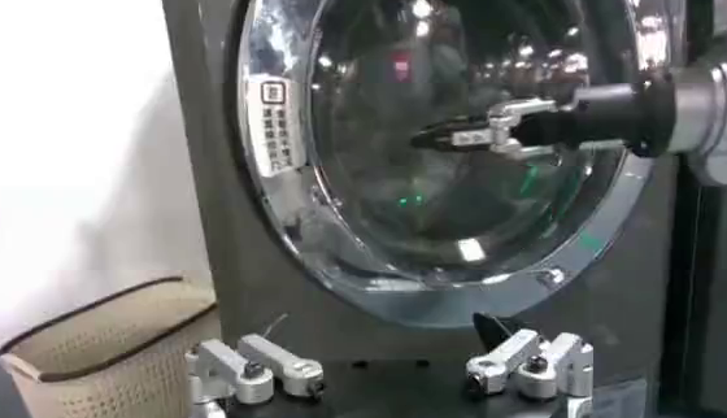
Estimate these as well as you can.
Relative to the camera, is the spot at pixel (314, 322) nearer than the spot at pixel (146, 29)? Yes.
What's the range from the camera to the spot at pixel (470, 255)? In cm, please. 57.5
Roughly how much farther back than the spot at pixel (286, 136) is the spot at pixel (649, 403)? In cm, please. 19.9
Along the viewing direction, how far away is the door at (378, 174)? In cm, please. 54.9
